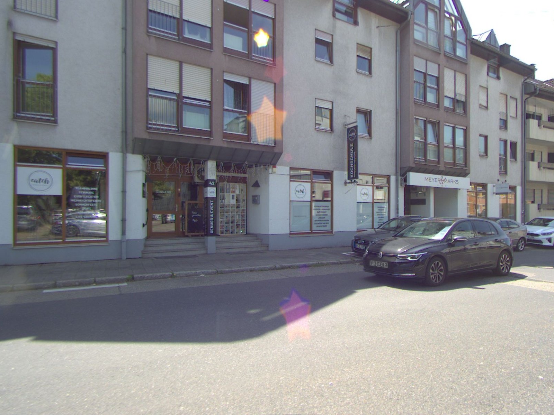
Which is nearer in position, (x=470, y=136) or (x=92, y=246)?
(x=92, y=246)

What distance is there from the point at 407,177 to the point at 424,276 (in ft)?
30.7

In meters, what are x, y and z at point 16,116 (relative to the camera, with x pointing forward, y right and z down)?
(9.34, -6.83, -2.29)

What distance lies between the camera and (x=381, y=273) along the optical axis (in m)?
8.20

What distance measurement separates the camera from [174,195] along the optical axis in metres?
12.6

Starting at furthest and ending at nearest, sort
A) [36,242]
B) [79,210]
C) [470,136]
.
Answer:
1. [470,136]
2. [79,210]
3. [36,242]

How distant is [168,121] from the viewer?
1076cm

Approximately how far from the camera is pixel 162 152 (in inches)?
436

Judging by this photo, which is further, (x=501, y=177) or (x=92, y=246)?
(x=501, y=177)

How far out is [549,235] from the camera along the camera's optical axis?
608 inches

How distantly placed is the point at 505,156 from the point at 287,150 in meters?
16.6

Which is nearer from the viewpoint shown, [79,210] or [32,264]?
[32,264]

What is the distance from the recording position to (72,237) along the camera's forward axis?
10.0 metres

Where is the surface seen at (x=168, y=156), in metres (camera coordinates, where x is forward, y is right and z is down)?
(12.09, -3.77, -1.69)

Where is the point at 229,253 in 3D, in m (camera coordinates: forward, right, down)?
(11.11, -1.52, 1.43)

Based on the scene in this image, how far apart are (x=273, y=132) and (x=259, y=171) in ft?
5.17

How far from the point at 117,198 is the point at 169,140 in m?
2.30

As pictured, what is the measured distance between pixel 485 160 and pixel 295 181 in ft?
45.6

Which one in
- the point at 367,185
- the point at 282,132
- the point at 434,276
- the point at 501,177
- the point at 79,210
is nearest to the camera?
the point at 434,276

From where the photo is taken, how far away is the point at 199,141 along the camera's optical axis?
11.2 m

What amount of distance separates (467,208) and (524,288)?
1767cm

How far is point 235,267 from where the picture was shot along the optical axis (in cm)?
931

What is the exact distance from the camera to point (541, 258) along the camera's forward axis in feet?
35.7
